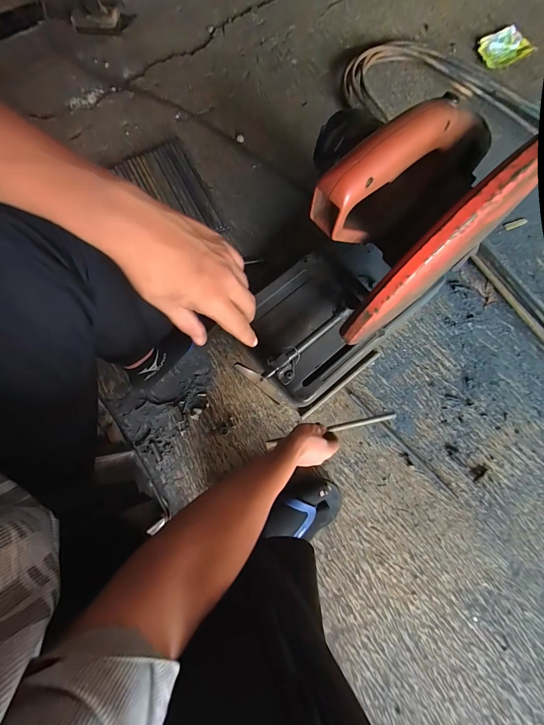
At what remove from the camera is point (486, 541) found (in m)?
0.634

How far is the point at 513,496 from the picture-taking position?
64.9cm

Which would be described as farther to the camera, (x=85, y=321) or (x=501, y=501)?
(x=501, y=501)

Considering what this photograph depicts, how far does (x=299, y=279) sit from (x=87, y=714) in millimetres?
653

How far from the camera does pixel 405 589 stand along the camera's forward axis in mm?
620

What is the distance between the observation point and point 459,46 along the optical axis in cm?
87.1

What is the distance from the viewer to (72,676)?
18.7 cm

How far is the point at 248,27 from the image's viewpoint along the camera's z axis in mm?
886

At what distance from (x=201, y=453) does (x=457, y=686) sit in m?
0.639

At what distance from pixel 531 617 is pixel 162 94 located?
1.519 m

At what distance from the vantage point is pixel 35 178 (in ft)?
0.654

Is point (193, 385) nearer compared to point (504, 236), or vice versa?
point (193, 385)

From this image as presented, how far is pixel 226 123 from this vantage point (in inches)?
33.08

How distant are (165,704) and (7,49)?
155.2 centimetres

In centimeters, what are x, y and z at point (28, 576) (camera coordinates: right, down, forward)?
(-17.6, 15.3, 22.5)

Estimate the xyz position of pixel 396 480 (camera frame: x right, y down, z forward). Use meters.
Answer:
(0.261, 0.247, 0.660)

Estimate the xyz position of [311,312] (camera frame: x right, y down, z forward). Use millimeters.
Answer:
(83, -108, 653)

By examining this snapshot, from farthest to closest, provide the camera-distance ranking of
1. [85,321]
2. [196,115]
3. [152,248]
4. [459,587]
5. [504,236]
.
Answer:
[196,115] → [504,236] → [459,587] → [85,321] → [152,248]

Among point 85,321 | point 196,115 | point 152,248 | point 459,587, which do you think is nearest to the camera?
point 152,248

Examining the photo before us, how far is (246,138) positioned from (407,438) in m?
0.869

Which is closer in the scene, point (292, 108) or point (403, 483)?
point (403, 483)

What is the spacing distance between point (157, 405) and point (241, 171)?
0.645m

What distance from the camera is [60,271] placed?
29.4cm
